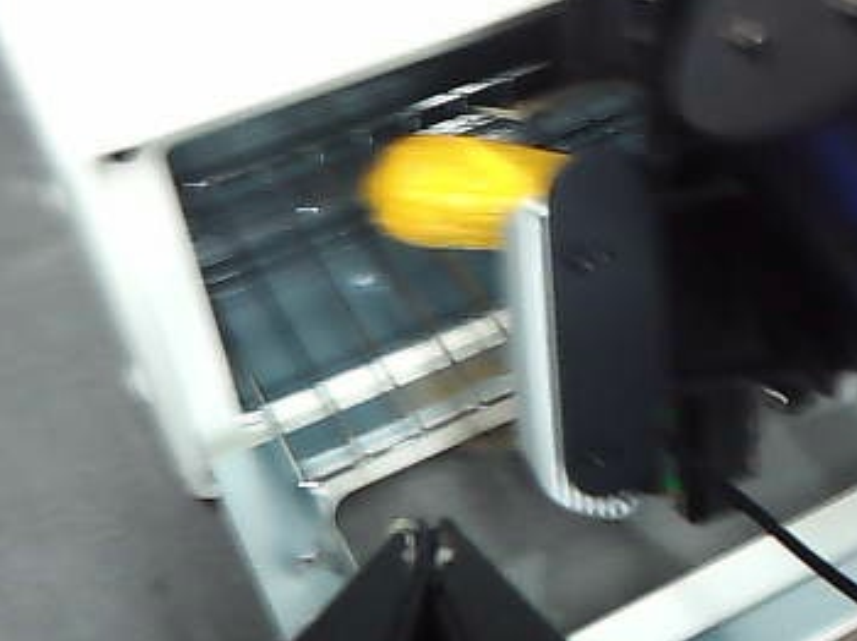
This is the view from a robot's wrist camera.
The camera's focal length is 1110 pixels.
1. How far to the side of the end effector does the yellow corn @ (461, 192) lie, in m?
right: 0.011 m
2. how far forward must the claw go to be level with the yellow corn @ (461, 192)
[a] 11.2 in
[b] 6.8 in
[a] 11.2 in
